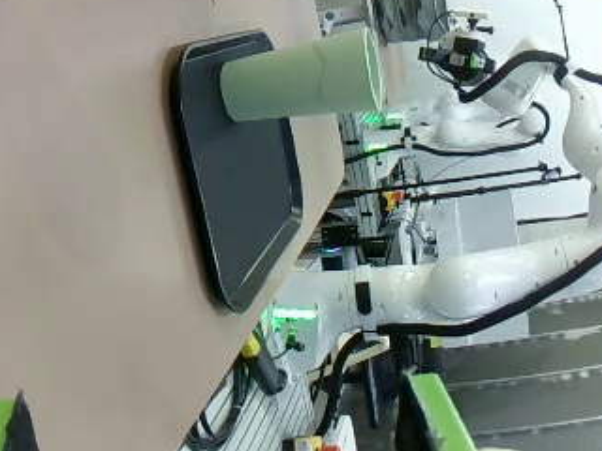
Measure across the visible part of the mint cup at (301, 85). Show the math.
Real span: about 6.6 cm
Edges: (296, 47), (305, 113)
Apparent span = sqrt((305 - 296)^2 + (113 - 47)^2) = 67 px
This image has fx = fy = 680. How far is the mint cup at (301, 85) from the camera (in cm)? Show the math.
Depth = focal length * real span / apparent span = 680 * 6.6 / 67 = 67.0 cm
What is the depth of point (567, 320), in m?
4.58
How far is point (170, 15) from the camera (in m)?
0.61
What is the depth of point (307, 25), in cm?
114.5
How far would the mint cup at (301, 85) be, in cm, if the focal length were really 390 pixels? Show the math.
Depth = focal length * real span / apparent span = 390 * 6.6 / 67 = 38.4 cm
